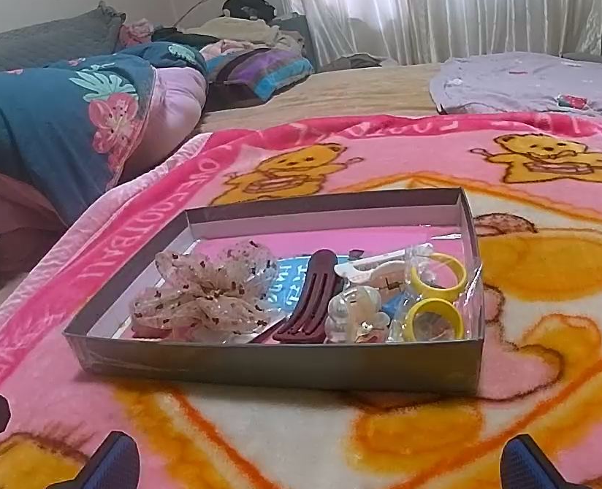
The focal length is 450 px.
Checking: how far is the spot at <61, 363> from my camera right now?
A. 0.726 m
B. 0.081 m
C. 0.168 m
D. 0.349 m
D
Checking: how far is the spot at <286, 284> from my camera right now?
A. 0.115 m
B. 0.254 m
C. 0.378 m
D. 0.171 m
C
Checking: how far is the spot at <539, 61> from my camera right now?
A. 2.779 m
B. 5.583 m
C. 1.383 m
C
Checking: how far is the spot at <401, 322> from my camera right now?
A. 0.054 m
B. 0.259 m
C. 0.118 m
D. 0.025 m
B
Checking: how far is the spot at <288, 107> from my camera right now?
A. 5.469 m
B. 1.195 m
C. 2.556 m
B
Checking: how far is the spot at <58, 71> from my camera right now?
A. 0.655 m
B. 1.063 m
A
